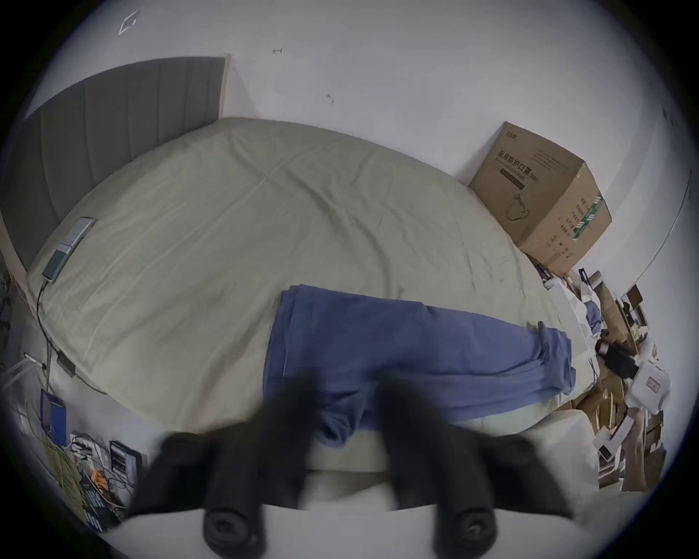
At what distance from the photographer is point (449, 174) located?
41.01 inches

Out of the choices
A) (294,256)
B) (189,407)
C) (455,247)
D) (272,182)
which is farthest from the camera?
(455,247)

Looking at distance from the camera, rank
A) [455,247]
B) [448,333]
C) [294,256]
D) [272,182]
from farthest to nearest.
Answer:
1. [455,247]
2. [272,182]
3. [294,256]
4. [448,333]

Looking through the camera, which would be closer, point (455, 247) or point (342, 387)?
point (342, 387)

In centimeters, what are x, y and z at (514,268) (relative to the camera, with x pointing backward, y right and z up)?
(-51.2, 51.2, 3.8)

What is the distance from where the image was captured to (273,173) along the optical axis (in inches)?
16.10

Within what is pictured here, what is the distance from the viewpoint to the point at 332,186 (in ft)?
1.433

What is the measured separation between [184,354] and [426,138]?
1.261 meters

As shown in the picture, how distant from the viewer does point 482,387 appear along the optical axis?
8.17 inches

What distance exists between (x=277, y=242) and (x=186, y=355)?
19.1cm

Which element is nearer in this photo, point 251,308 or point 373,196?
point 251,308

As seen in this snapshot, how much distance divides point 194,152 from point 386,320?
2.184 ft

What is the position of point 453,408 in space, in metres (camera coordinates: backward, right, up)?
(-0.184, 0.116, -0.144)

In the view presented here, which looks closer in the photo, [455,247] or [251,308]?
[251,308]

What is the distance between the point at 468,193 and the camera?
2.921 feet

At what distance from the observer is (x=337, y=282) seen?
0.878ft

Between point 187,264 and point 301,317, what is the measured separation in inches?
6.70

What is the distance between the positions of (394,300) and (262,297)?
16.4 cm

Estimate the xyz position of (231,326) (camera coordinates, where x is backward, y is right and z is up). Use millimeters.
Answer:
(-188, -122, -47)

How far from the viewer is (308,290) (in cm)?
23.2

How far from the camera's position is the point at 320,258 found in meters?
0.285

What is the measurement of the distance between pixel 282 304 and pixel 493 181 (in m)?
1.202

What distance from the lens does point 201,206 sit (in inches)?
11.13
